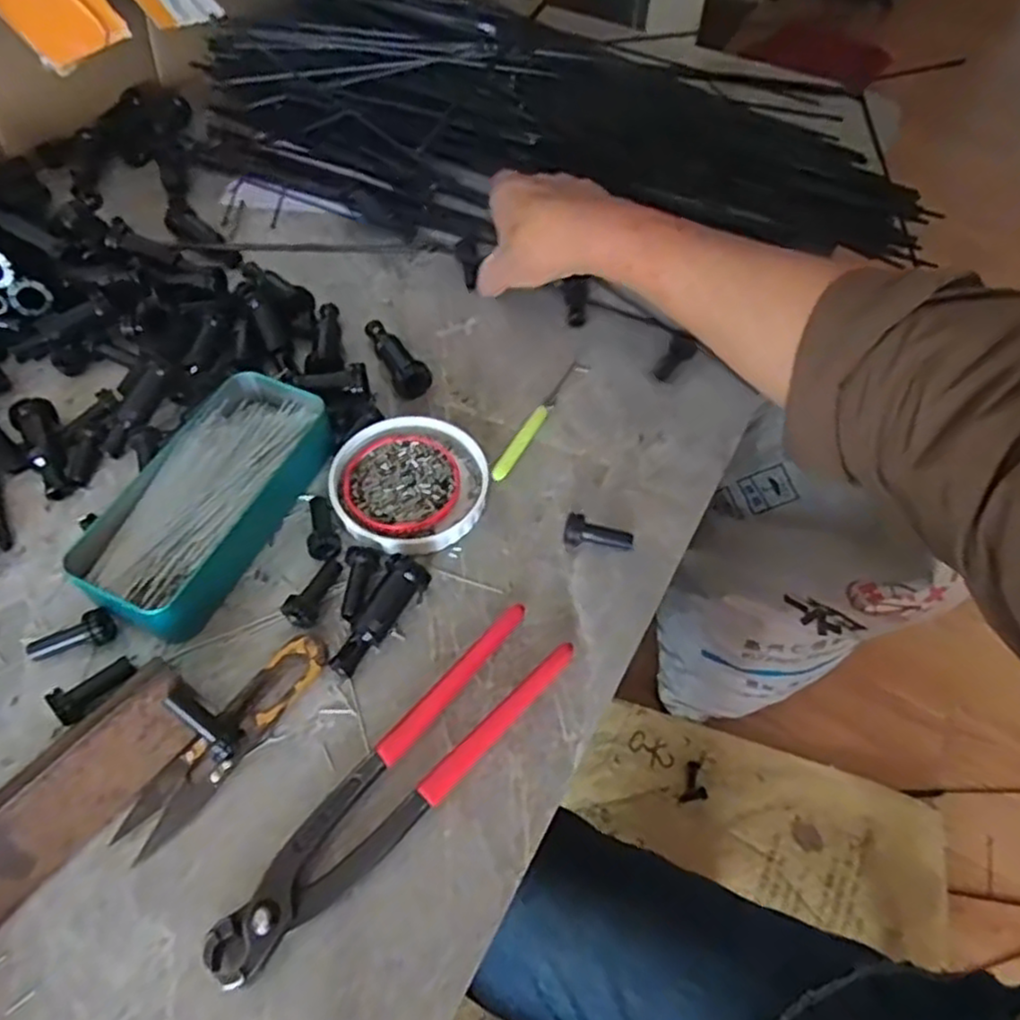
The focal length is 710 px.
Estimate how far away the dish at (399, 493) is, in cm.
40.8
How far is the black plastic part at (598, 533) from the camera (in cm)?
39.2
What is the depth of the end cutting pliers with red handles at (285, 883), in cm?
32.2
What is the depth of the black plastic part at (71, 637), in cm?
35.0
